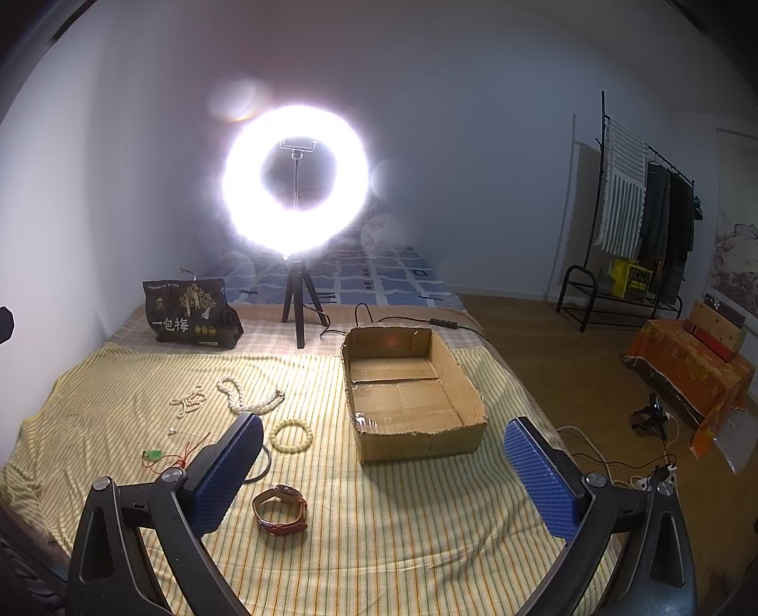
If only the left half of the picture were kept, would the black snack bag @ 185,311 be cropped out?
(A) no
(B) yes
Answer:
(A)
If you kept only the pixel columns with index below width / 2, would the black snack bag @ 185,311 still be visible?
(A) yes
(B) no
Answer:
(A)
